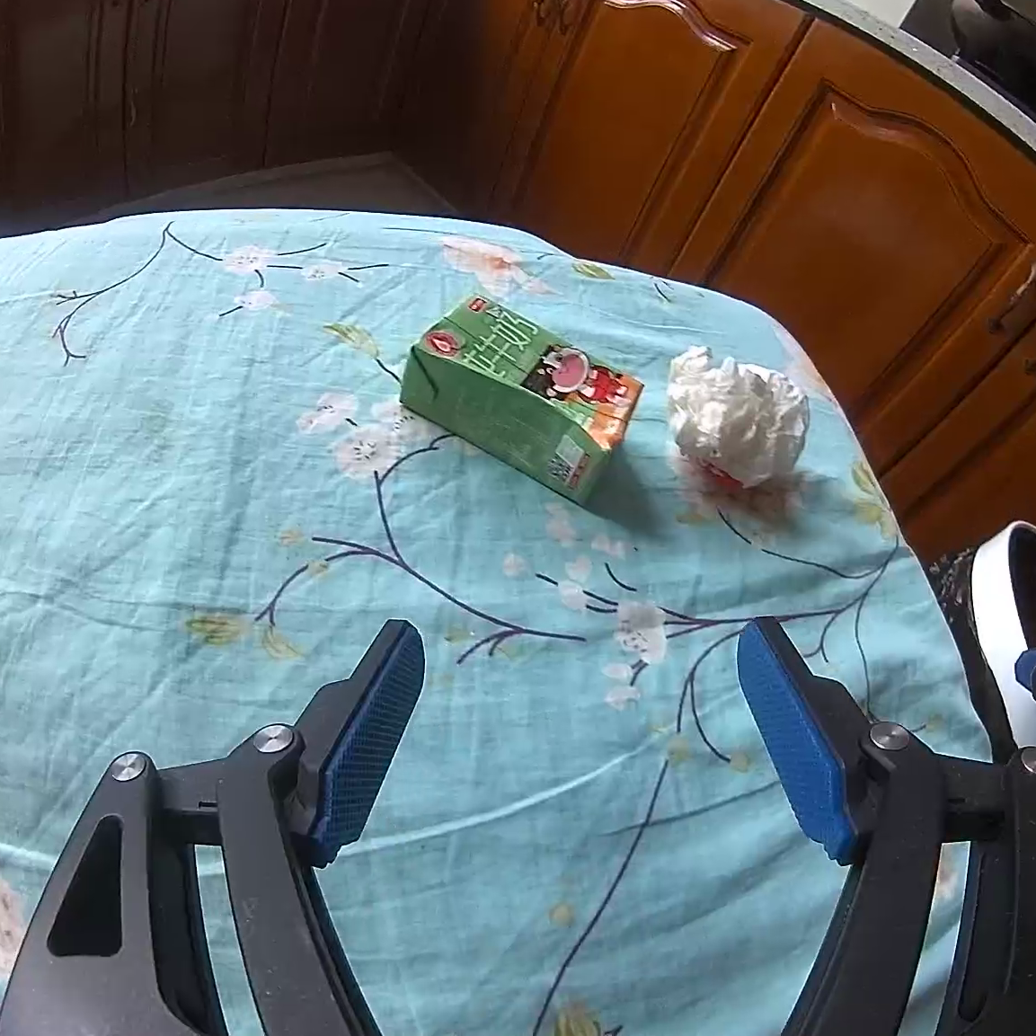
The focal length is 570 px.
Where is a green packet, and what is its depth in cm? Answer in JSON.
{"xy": [500, 381], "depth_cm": 20.9}
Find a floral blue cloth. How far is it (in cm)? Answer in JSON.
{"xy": [165, 494], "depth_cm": 17.0}
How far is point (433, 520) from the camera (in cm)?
20.6
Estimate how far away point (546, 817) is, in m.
0.157
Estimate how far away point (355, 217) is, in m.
0.304
